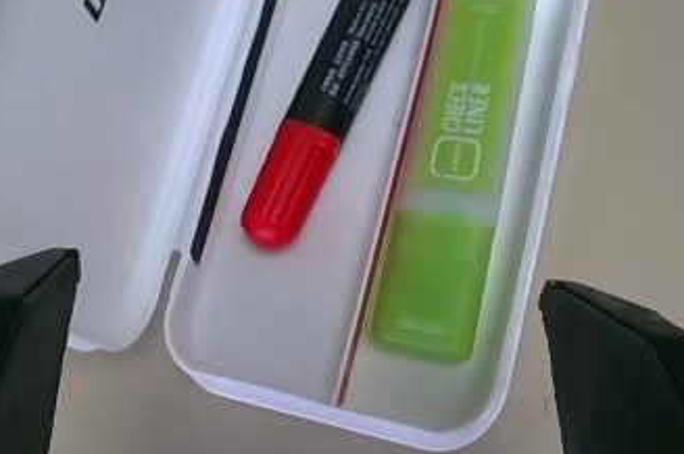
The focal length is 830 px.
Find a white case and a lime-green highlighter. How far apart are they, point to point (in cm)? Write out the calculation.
White case: pixel (32, 125), depth ~ 18.1 cm
Lime-green highlighter: pixel (445, 223), depth ~ 20.7 cm
Gap across the image ~ 9.9 cm
Depth gap = 20.7 - 18.1 = 2.6 cm
Total distance = sqrt(gap across the image**2 + depth gap**2) = sqrt(9.9**2 + 2.6**2) = 10.2 cm
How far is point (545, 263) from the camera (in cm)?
20.9
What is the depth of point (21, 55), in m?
0.176
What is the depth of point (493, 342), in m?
0.204
